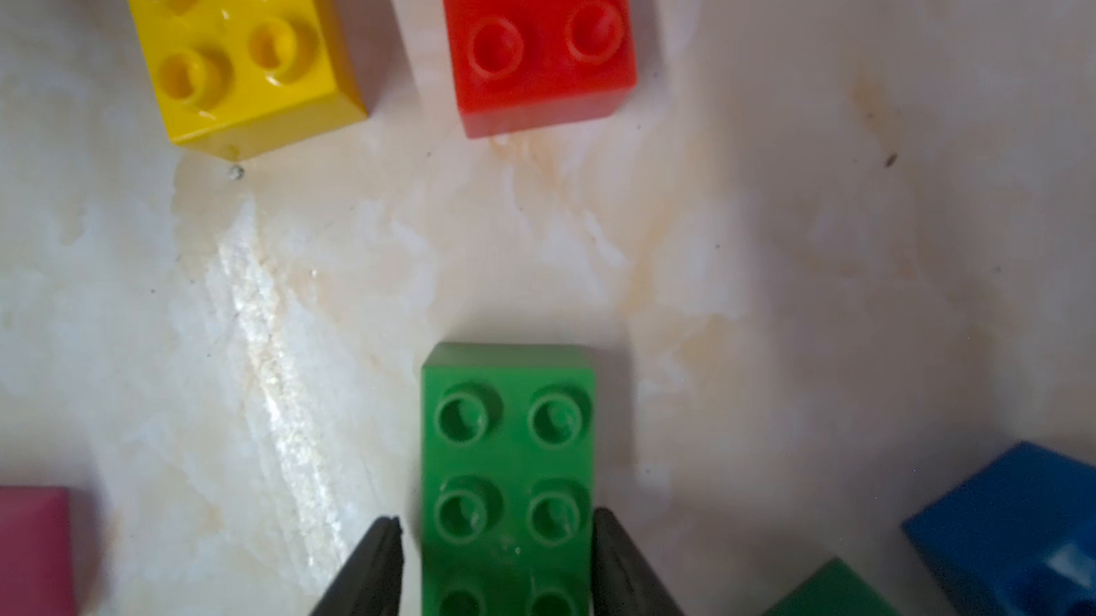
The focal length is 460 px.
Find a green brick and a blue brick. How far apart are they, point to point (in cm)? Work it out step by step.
Green brick: pixel (507, 398), depth ~ 8.6 cm
Blue brick: pixel (1039, 546), depth ~ 8.4 cm
Offset across the image ~ 10.0 cm
Depth offset = 8.6 - 8.4 = 0.2 cm
Distance = sqrt(offset across the image**2 + depth offset**2) = sqrt(10.0**2 + 0.2**2) = 10.0 cm
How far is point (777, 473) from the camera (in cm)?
10.3
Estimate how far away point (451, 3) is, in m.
0.081
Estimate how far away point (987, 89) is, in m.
0.099
